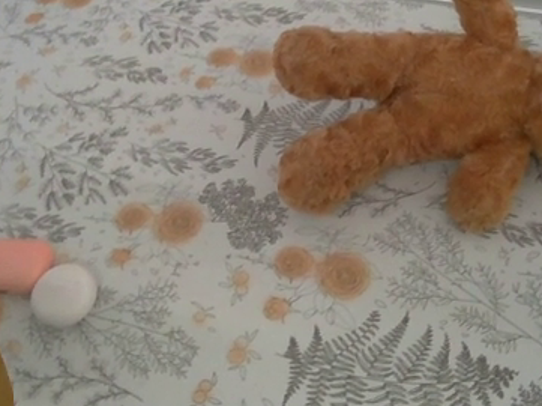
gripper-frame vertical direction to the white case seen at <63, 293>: down
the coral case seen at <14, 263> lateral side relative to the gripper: left
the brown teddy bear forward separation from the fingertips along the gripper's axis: 357 mm
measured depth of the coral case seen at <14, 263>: 466 mm
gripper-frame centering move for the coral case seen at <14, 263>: 230 mm left, 209 mm down
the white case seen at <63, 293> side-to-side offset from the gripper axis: 182 mm left
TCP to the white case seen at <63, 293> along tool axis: 287 mm
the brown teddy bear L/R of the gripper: right
